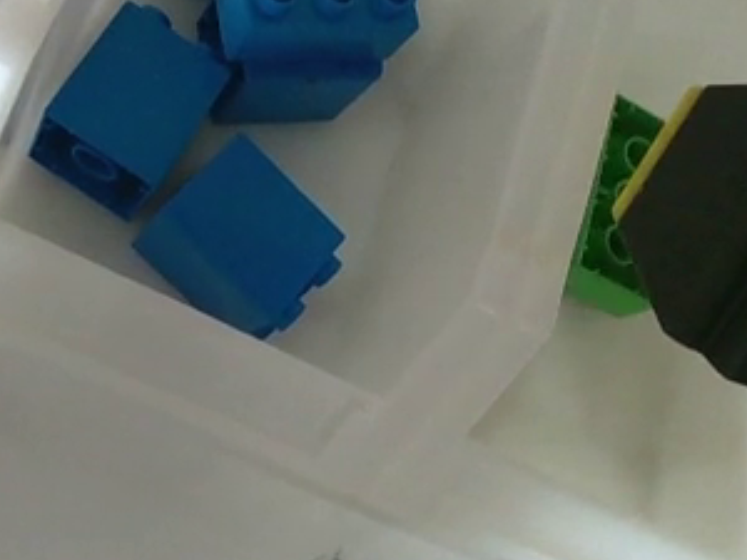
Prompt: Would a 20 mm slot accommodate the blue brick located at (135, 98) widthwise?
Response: no

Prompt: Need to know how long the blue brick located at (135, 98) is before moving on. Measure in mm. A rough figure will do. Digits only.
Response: 47

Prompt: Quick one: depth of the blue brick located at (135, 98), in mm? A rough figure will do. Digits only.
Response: 237

